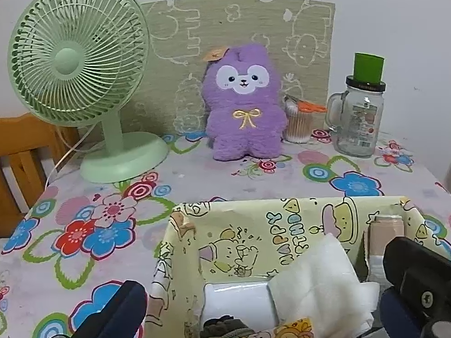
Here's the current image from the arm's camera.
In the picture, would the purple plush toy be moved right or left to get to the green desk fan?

Left

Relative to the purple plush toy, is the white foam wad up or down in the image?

Down

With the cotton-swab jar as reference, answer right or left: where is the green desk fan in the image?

Left

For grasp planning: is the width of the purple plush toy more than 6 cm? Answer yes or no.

Yes

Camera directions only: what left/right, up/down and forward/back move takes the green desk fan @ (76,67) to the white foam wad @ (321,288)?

26.6 cm to the right, 22.3 cm down, 8.8 cm back

